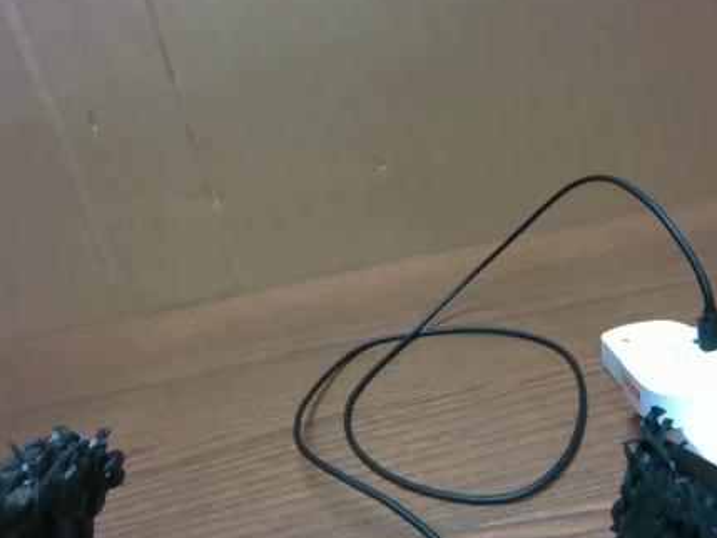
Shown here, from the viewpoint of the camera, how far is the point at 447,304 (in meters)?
0.519

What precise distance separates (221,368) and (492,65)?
40.9 cm

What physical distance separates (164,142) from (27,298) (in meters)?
0.267

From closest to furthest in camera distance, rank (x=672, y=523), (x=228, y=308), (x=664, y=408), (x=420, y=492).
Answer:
(x=672, y=523), (x=664, y=408), (x=420, y=492), (x=228, y=308)

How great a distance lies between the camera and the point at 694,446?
285mm

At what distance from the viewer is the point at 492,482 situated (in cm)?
32.1

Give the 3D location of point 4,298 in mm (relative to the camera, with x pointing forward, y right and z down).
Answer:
(663, -430, 35)

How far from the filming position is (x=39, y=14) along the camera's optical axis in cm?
54.3

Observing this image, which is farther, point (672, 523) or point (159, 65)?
point (159, 65)

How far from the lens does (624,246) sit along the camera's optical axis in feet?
1.772

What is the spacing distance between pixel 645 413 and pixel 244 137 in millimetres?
464

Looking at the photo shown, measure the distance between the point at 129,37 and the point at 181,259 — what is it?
245 millimetres

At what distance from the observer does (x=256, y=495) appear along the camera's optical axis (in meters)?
0.355

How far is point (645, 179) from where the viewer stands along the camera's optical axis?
0.608 meters

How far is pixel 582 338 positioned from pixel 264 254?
368mm

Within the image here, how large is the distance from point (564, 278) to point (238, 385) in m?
0.316

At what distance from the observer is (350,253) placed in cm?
64.2

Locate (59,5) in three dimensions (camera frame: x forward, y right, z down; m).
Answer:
(0.540, -0.299, -0.263)

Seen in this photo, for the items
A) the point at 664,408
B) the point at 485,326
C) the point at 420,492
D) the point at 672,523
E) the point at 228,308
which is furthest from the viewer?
the point at 228,308

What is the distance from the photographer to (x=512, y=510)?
11.82 inches

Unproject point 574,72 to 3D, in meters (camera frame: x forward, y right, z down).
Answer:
(0.563, 0.227, -0.207)

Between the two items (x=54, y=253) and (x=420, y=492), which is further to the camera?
(x=54, y=253)
